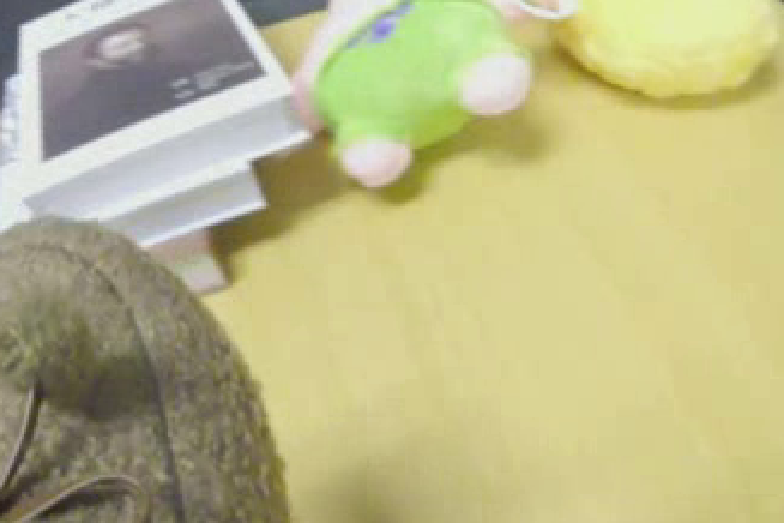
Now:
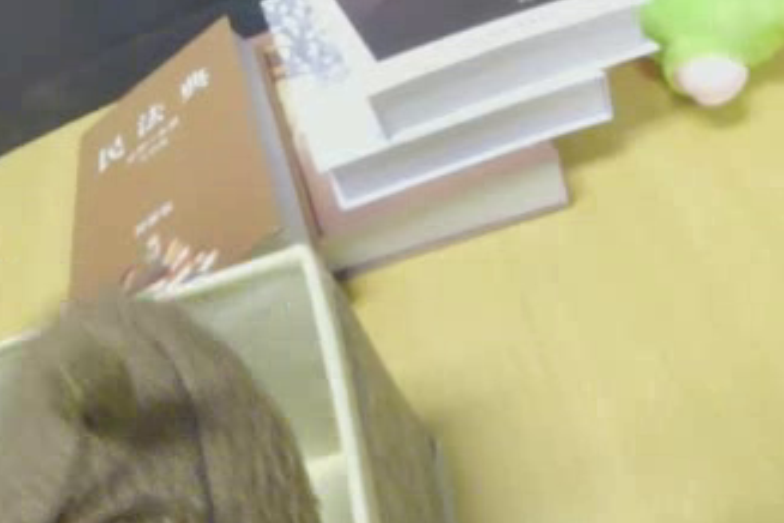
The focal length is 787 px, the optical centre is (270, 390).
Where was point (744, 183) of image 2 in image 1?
[399, 262]
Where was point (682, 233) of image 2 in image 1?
[324, 313]
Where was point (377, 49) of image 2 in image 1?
[48, 147]
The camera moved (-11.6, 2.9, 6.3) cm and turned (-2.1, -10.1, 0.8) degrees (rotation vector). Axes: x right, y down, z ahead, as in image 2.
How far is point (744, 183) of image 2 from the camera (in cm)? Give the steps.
Same point in image 1: (399, 262)
Lens distortion: too large to triangulate
Estimated depth ~ 38.2 cm
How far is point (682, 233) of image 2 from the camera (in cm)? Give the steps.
Same point in image 1: (324, 313)
Lens distortion: too large to triangulate
Estimated depth ~ 38.6 cm
